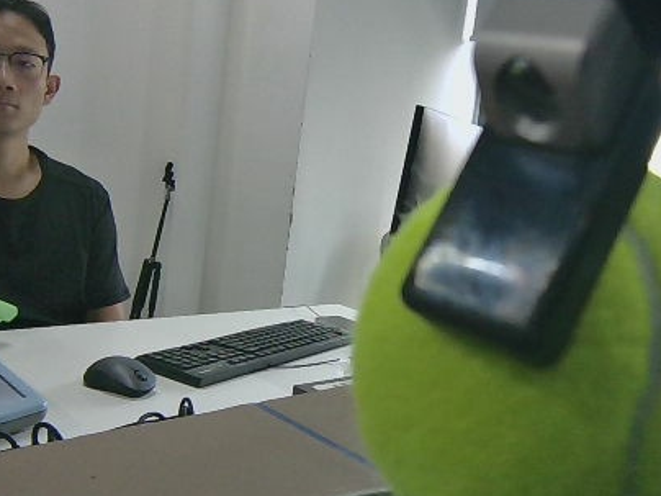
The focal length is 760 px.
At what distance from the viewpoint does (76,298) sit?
151.1 cm

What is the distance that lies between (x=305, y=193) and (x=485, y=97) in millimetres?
2420

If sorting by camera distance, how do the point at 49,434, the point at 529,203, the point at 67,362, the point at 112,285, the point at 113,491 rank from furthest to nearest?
the point at 112,285
the point at 67,362
the point at 49,434
the point at 113,491
the point at 529,203

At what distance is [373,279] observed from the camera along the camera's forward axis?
115 millimetres

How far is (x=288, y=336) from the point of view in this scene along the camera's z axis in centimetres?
144.3

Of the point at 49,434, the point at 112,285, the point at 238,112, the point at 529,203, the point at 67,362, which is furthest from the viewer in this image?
the point at 238,112

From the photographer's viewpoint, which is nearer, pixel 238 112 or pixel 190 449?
pixel 190 449

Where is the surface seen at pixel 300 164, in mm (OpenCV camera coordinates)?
(-95, -267, 2468)

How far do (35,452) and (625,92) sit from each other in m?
0.644

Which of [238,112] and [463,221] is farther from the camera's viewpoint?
[238,112]

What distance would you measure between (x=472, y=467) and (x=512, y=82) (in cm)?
5.1

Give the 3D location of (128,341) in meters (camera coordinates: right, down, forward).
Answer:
(-0.347, 0.162, 1.351)

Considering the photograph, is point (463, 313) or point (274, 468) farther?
point (274, 468)

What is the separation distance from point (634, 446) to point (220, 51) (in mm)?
2675

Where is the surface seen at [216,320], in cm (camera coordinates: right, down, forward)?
(-22.9, 14.7, 157.1)

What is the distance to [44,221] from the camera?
148.9cm

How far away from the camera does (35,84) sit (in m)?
1.376

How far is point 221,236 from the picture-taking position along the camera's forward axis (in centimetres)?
269.4

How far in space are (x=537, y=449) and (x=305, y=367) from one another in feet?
4.012

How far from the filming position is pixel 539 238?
0.300ft

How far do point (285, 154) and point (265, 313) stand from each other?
0.942 m

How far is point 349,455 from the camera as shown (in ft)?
2.293

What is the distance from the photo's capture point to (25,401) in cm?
94.2
